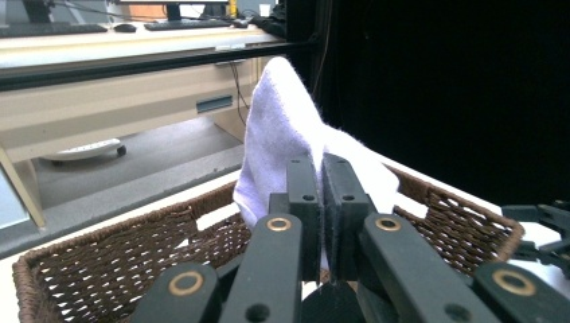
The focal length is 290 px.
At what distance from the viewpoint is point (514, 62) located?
1.032 meters

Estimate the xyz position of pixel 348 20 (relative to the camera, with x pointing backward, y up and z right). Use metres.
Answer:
(-1.467, 0.711, 0.320)

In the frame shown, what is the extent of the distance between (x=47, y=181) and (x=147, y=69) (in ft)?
3.645

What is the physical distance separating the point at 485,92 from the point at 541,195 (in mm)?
439

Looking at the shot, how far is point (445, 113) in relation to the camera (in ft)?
4.226

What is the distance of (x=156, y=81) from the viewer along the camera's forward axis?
1.385 meters

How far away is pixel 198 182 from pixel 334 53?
3.310 feet

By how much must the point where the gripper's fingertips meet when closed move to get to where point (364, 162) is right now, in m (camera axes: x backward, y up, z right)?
(-0.002, 0.007, 0.022)

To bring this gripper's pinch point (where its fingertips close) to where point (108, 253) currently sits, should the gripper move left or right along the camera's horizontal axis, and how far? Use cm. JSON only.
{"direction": "left", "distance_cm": 18.6}

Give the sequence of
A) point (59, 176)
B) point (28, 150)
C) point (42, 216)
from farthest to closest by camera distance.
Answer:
point (59, 176)
point (42, 216)
point (28, 150)

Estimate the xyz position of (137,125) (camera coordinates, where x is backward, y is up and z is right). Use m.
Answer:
(-1.419, 0.175, -0.721)

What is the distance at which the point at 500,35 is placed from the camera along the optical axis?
3.408ft

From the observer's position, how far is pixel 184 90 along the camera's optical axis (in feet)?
4.889

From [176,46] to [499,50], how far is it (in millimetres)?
1283

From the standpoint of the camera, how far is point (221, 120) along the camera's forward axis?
2.192m

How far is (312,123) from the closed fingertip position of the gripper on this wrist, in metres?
0.024

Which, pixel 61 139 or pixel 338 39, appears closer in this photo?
pixel 61 139

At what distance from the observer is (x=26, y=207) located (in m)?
1.233

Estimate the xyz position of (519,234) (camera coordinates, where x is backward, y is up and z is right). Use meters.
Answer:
(-0.277, -0.070, 0.225)

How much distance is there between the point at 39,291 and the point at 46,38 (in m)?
1.363

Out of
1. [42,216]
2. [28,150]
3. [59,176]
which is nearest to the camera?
[28,150]

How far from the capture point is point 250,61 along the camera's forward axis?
65.11 inches

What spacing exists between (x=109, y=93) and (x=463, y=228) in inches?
55.80

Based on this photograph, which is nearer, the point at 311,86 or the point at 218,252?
the point at 218,252

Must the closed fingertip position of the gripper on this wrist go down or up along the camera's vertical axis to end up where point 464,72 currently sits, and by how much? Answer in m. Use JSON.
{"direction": "up", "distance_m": 0.371}

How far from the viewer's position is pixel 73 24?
139.6 cm

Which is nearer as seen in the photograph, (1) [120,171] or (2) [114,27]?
(2) [114,27]
